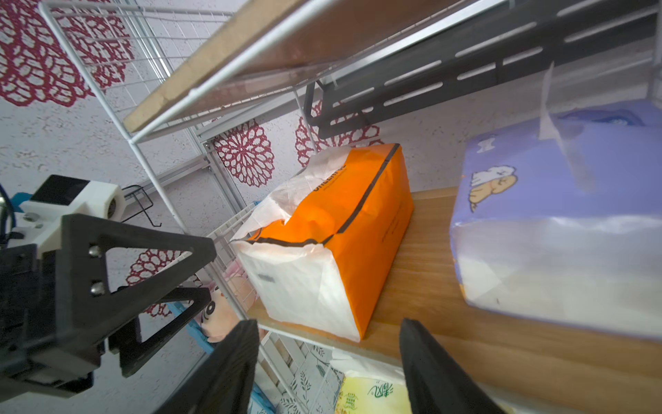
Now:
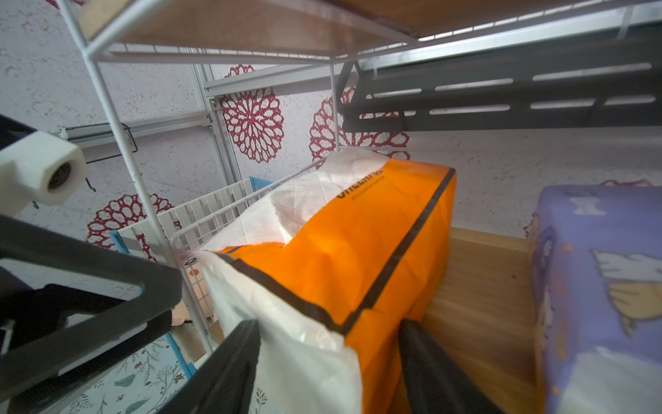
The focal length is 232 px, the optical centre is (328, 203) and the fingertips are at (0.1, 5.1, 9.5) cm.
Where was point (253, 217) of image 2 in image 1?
[261, 211]
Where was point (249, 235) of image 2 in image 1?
[261, 222]
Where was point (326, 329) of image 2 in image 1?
[313, 244]
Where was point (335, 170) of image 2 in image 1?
[316, 169]
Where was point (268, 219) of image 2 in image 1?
[272, 210]
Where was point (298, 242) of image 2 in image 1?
[294, 218]
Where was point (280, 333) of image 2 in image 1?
[288, 265]
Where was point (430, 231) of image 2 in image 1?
[378, 189]
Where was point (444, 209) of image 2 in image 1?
[390, 174]
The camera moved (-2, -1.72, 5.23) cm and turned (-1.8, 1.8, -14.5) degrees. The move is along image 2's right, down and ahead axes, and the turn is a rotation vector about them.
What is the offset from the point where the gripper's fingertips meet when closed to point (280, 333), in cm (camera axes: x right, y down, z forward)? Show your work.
In image 1: (288, 265)
Lens distortion: small
Without the rotation = (288, 265) rotated by (1.8, -1.8, 14.5) degrees = (267, 245)
Disparity in y = 245 − 333 = -88 px
Pixels from centre = 245 − 203 = 42 px
Depth = (focal length × move down − pixels from centre × move ahead) / disparity = (232 × (-1.72) − 42 × 5.23) / (-88) = (-399.04 − 219.66) / (-88) = -618.7 / (-88) = 7.0 cm
Right of the camera ≈ -1.4 cm
Down from the camera ≈ 3.7 cm
Offset = (right, down, depth) − fingertips = (-1.4, 3.7, 7.0) − (0.1, 5.1, 9.5) = (-1.5, -1.4, -2.5) cm
Would closing now pinch that exact spot? no
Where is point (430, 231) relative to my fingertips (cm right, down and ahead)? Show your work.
In image 1: (378, 189)
Lens distortion: small
Without the rotation = (378, 189) rotated by (1.8, -1.8, 14.5) degrees = (373, 194)
Disparity in x = 373 − 430 = -57 px
Pixels from centre = 373 − 328 = 45 px
Depth = (focal length × move right − pixels from centre × move ahead) / disparity = (232 × (-2) − 45 × 5.23) / (-57) = (-464 − 235.35) / (-57) = -699.35 / (-57) = 12.3 cm
Right of the camera = (x − centre x) × depth / focal length = (430 − 328) × 12.3 / 232 = 5.4 cm
Down from the camera = (y − centre y) × depth / focal length = (231 − 203) × 12.3 / 232 = 1.5 cm
Offset = (right, down, depth) − fingertips = (5.4, 1.5, 12.3) − (0.1, 5.1, 9.5) = (5.3, -3.6, 2.8) cm
Would closing now pinch that exact spot? no
